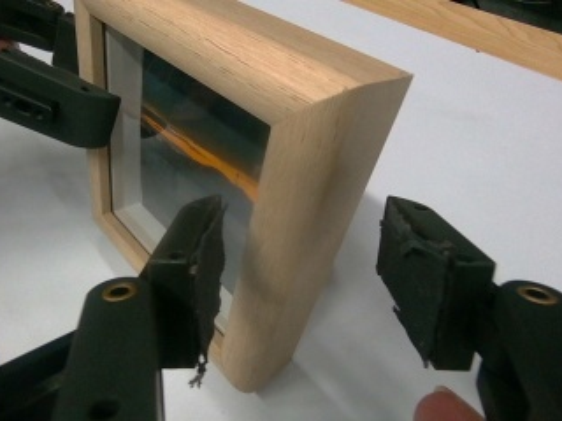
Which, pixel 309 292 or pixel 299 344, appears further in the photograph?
pixel 299 344

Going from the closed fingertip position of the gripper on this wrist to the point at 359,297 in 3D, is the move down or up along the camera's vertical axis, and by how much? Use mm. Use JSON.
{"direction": "down", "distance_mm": 33}

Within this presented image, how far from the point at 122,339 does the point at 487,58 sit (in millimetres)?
310

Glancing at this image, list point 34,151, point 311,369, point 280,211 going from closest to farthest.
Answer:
point 280,211
point 311,369
point 34,151

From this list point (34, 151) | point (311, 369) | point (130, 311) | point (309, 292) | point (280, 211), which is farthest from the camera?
point (34, 151)

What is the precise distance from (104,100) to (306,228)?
8.1cm

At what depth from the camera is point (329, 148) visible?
0.077m

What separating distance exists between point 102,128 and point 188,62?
7.2cm

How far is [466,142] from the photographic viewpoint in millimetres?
230

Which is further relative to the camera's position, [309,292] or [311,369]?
[311,369]

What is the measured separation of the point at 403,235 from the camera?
91 millimetres

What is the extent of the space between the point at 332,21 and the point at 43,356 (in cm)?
33.1

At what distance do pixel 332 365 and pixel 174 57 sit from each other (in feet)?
0.429

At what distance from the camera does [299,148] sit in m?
0.082

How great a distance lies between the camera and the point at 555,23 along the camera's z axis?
4.549 ft

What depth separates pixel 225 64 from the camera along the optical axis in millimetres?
76

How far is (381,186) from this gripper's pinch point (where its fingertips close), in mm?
115

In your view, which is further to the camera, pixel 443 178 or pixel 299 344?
pixel 443 178

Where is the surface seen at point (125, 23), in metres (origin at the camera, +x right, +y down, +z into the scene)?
(-0.039, -0.047, 0.093)

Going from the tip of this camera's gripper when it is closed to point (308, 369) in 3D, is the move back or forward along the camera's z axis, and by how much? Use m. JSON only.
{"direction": "forward", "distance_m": 0.044}

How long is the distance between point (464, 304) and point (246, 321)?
54mm

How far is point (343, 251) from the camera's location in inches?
7.45

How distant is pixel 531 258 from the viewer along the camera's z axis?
0.182 meters

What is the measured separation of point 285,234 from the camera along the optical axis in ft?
0.252

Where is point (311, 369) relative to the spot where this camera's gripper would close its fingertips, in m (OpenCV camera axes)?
(0.009, 0.059, 0.044)

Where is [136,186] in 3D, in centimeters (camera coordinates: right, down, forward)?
(-6.7, -1.1, 17.4)

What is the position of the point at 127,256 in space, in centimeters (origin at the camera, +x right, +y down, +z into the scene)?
(-7.1, 2.2, 17.4)
